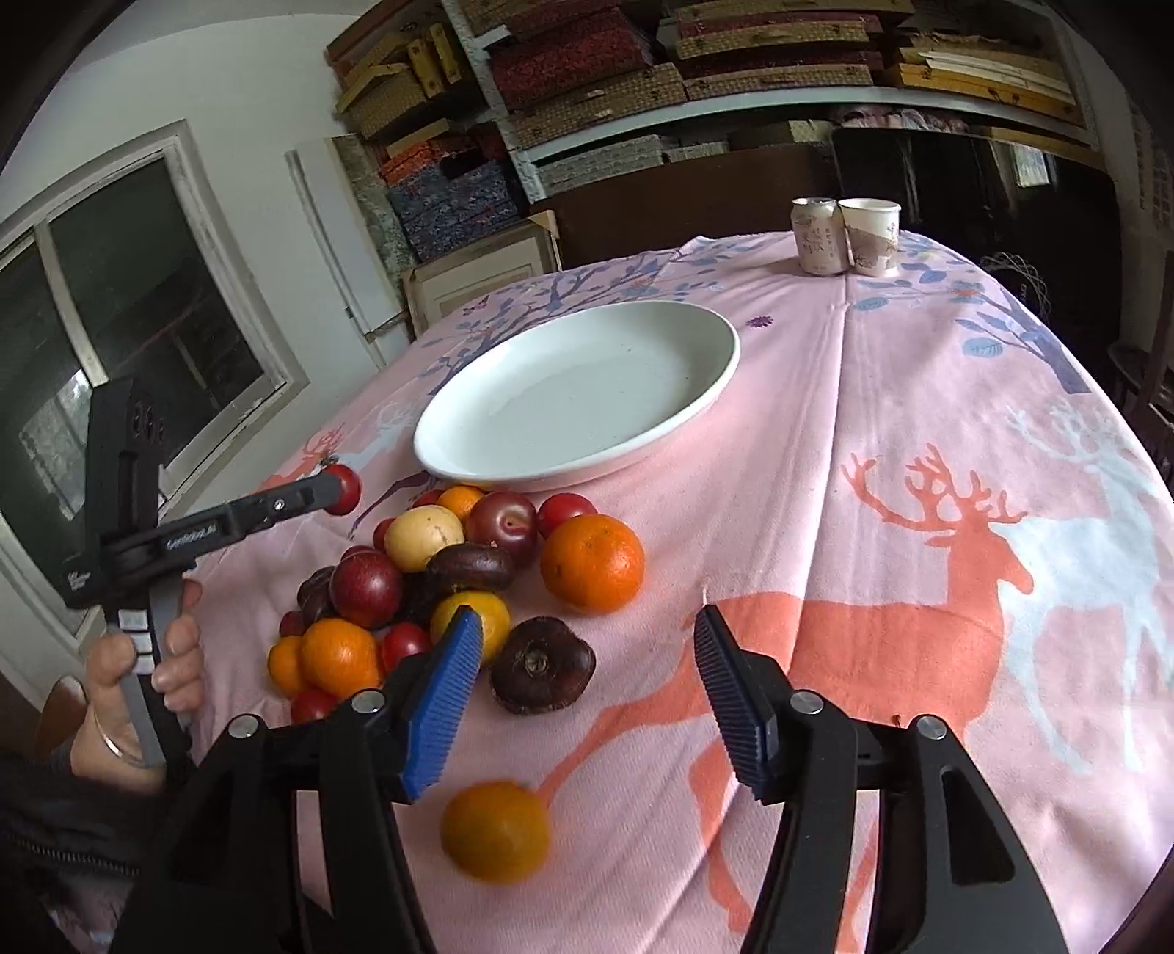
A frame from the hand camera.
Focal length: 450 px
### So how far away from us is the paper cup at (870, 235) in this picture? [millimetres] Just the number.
356

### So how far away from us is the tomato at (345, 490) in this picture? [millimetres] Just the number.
225

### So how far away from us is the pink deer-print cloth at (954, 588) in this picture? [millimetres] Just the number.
141

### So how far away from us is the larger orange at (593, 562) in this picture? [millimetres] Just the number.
185

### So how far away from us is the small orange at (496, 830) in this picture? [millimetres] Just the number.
116

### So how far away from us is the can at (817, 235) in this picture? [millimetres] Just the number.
397

